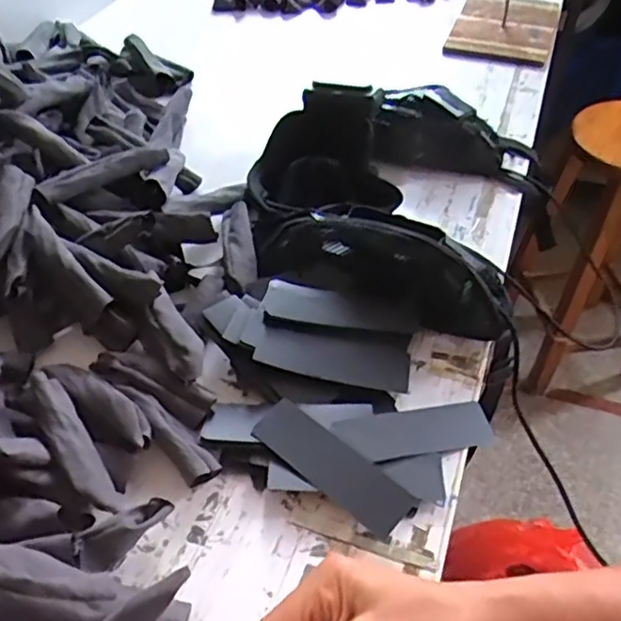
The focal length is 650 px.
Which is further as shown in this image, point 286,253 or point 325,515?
point 286,253

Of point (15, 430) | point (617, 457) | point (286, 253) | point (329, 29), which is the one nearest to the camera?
point (15, 430)

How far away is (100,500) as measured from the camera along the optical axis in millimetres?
516

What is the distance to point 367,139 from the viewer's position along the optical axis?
34.13 inches

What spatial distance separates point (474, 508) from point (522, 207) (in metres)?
0.72

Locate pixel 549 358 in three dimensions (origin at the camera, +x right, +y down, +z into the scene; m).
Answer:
(0.555, 0.110, 1.497)

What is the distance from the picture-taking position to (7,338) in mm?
648

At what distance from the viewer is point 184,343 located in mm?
609

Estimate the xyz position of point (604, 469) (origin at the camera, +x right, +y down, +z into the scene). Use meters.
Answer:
(0.656, 0.354, 1.441)

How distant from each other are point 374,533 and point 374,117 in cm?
55.5

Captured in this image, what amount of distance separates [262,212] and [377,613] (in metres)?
0.53

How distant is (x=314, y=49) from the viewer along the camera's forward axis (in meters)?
1.30

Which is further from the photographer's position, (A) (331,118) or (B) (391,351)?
(A) (331,118)

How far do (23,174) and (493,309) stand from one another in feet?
1.71

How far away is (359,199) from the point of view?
2.703ft

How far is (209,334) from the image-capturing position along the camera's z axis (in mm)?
633

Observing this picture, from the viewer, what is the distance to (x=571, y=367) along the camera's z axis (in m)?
1.53

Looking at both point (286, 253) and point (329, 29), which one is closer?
point (286, 253)

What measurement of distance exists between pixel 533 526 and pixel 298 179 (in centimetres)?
64.1

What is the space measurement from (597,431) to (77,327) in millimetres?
1256

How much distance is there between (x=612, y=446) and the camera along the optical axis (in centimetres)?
148.1

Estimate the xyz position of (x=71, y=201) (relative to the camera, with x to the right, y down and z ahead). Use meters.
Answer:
(-0.273, -0.124, 0.736)

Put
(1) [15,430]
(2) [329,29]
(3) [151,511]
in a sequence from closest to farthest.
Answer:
(3) [151,511]
(1) [15,430]
(2) [329,29]
